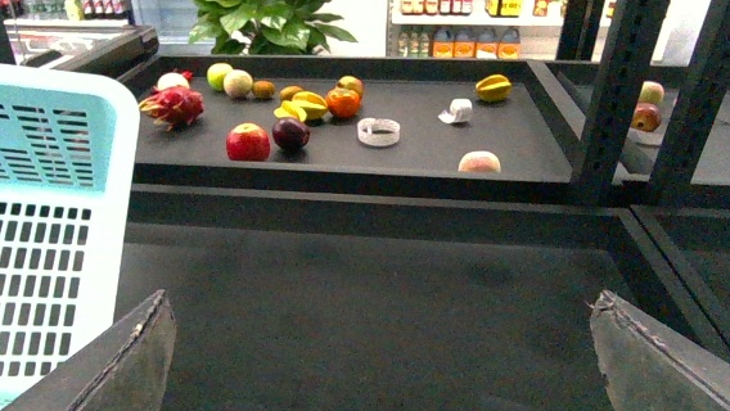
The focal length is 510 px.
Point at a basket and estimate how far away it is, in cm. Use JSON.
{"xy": [27, 149], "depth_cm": 43.8}
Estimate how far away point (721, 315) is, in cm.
62.1
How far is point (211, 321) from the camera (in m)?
0.714
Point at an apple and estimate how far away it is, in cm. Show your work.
Pixel: (247, 140)
Endpoints: (226, 141), (269, 141)
Apparent span = 269 - 226 = 43 px
Real span: about 8.8 cm
Distance from the camera = focal length * real span / apparent span = 510 * 8.8 / 43 = 104.4 cm
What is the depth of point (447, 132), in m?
1.219
